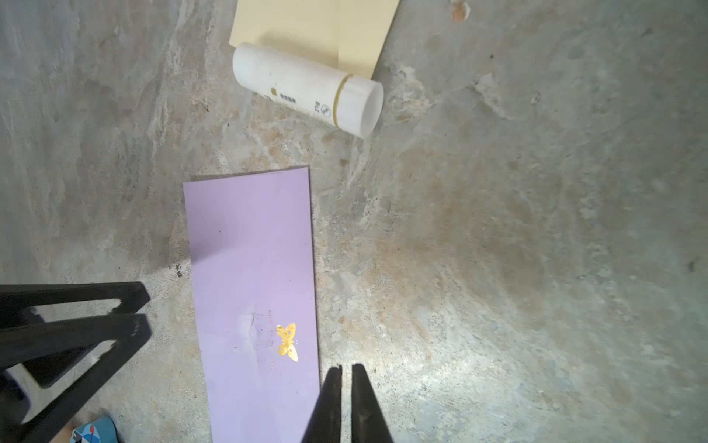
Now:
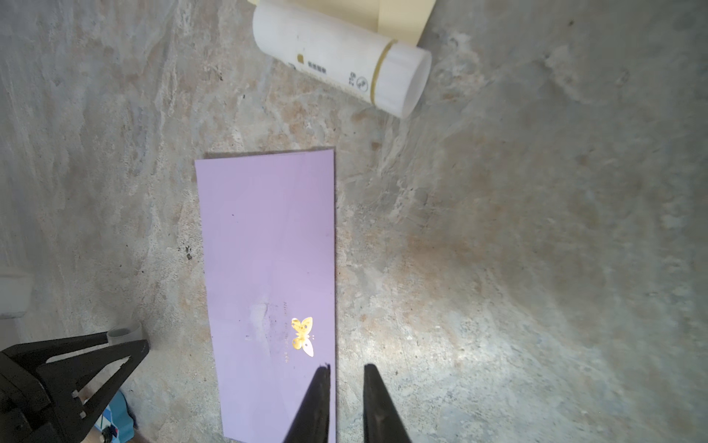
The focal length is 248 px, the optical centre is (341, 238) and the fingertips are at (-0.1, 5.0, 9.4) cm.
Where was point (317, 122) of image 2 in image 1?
[292, 145]
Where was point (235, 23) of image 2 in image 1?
[219, 63]
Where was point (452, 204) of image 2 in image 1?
[411, 210]
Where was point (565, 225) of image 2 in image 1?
[506, 221]
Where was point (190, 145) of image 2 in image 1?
[180, 170]
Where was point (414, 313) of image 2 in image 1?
[386, 311]
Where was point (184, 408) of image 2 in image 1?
[175, 429]
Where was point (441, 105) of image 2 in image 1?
[396, 125]
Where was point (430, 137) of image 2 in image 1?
[389, 153]
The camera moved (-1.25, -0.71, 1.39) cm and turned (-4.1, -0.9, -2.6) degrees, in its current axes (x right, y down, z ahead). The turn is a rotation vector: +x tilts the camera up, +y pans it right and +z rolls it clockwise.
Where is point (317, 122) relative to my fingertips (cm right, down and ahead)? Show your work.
Same point in image 1: (292, 145)
Lens distortion: small
With the camera's turn undone = (292, 145) rotated by (4.1, 0.9, 2.6) degrees = (299, 122)
Parallax in x = 299 − 317 = -18 px
Pixels from centre = 299 − 341 = -42 px
Depth = (focal length × move right − pixels from centre × move ahead) / parallax = (248 × (-1.25) − (-42) × 1.39) / (-18) = (-310 − (-58.38)) / (-18) = -251.62 / (-18) = 14.0 cm
Right of the camera ≈ -1.4 cm
Down from the camera ≈ -6.1 cm
Offset = (right, down, depth) − fingertips = (-1.4, -6.1, 14.0) − (-0.1, 5.0, 9.4) = (-1.3, -11.1, 4.6) cm
Is that point where the fingertips would close? no
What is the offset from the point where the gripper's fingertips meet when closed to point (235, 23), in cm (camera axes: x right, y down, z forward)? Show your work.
Same point in image 1: (219, 63)
Lens distortion: small
With the camera's turn undone = (219, 63) rotated by (4.1, 0.9, 2.6) degrees = (226, 31)
Parallax in x = 226 − 235 = -9 px, too small to triangulate
Depth by eye ≈ 16.0 cm
Right of the camera ≈ -6.8 cm
Down from the camera ≈ -12.9 cm
Offset = (right, down, depth) − fingertips = (-6.8, -12.9, 16.0) − (-0.1, 5.0, 9.4) = (-6.7, -17.9, 6.6) cm
Is that point where the fingertips would close? no
